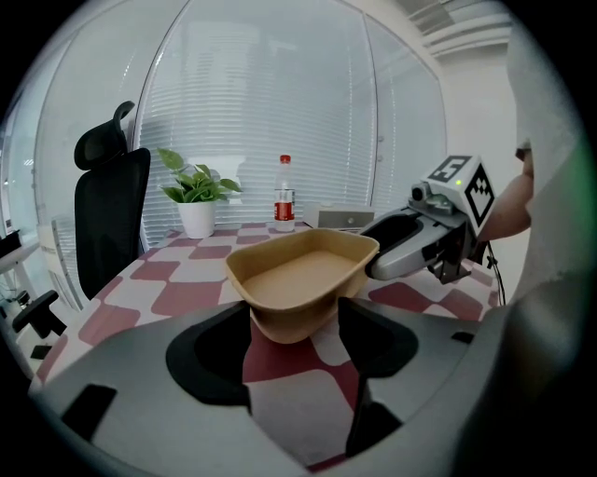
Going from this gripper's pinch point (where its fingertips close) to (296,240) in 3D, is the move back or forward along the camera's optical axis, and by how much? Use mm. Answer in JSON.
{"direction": "forward", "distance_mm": 50}

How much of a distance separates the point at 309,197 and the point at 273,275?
49.3 centimetres

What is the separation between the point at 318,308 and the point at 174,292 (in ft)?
0.595

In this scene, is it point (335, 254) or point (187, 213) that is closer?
point (335, 254)

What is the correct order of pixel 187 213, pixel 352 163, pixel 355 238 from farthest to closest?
pixel 352 163, pixel 187 213, pixel 355 238

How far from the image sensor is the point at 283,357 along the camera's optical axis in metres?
0.094

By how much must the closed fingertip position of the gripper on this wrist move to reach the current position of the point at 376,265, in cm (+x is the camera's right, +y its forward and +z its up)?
(7.2, 1.9, 2.5)

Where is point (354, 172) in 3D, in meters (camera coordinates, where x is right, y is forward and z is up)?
(0.271, 0.612, 0.306)

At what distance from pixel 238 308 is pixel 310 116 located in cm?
67.5

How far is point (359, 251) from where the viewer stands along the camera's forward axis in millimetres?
153

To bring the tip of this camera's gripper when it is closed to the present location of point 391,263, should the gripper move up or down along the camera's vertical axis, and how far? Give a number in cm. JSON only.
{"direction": "up", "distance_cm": 2.8}

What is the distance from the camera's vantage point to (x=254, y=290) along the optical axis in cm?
12.2

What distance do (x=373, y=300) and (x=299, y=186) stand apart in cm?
49.7

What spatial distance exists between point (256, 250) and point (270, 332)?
77 mm

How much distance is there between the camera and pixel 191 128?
356 mm

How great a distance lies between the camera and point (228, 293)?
0.159 meters

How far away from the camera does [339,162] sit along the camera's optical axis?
57.5 cm

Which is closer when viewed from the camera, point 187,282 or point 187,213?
point 187,282

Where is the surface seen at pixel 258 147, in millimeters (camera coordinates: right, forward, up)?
(-142, 461, 331)

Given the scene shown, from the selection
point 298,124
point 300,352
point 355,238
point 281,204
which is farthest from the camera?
point 298,124

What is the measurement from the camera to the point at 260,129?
440mm

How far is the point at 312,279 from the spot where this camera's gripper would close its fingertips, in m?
0.028

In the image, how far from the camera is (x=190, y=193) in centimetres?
27.2

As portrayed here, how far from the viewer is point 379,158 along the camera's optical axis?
0.606m

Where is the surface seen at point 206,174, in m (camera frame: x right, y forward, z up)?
(-0.281, 0.374, 0.194)

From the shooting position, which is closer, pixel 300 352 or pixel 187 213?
pixel 300 352

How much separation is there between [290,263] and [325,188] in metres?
0.515
